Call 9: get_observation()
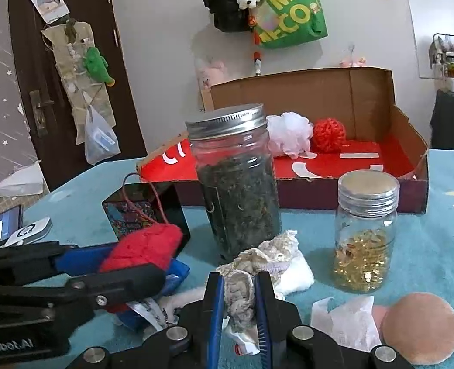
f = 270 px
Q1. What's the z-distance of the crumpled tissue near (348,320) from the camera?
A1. 12.7 cm

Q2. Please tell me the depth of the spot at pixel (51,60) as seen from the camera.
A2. 116.2 cm

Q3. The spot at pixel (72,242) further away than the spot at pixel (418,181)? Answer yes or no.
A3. yes

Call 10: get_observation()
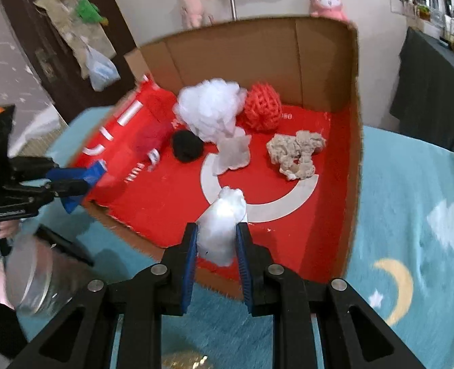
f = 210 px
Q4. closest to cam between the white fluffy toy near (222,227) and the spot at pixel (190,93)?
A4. the white fluffy toy near (222,227)

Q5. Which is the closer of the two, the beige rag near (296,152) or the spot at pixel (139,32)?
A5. the beige rag near (296,152)

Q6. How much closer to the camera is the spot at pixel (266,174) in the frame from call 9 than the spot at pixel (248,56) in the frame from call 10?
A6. 6.2 cm

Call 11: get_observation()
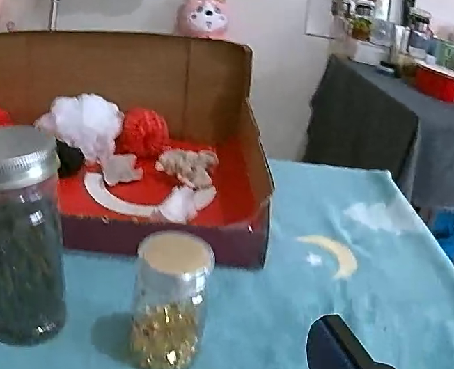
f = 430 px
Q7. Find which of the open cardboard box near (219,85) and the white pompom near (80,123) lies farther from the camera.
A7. the open cardboard box

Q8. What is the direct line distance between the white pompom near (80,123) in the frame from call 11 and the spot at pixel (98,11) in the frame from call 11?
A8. 103.0 cm

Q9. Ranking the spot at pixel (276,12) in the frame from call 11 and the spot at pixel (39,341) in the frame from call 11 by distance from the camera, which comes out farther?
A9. the spot at pixel (276,12) in the frame from call 11

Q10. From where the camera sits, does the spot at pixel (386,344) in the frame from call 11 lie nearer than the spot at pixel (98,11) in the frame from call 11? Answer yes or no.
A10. yes

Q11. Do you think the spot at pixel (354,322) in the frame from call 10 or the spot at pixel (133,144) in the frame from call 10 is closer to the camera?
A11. the spot at pixel (354,322) in the frame from call 10

